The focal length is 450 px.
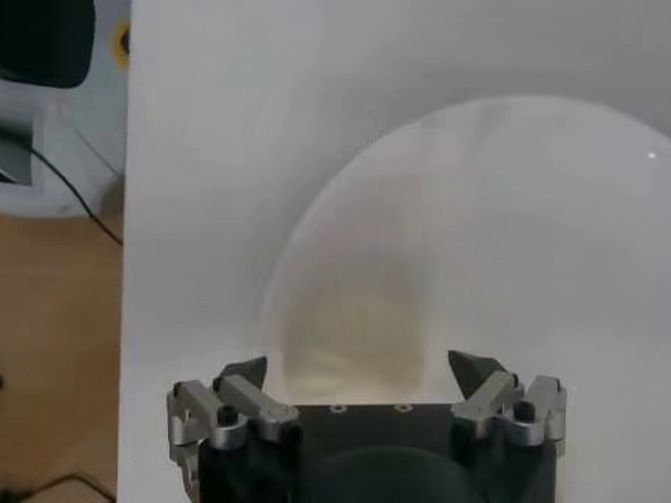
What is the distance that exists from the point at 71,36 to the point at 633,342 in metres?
0.870

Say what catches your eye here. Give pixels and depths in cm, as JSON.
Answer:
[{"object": "bun", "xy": [357, 320], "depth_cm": 26.4}]

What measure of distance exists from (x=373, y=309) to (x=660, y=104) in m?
0.223

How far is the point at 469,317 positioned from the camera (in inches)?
10.64

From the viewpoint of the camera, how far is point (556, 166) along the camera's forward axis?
26.5 cm

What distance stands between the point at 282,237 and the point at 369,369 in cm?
9.4

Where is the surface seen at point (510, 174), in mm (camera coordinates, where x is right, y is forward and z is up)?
(103, 265, 45)

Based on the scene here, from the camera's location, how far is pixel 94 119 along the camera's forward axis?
0.775 m

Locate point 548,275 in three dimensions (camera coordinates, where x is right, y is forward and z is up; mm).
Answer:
(130, 273, -15)

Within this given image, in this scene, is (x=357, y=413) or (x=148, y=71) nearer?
(x=357, y=413)

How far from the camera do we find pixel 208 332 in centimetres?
26.6

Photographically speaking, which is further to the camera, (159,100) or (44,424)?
(44,424)

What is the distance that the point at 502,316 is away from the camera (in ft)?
0.891

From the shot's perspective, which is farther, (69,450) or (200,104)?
(69,450)

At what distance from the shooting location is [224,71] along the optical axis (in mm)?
266

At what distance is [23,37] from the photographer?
696 mm

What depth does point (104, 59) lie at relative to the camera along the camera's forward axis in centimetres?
76.3

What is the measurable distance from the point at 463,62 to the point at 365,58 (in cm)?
6.0
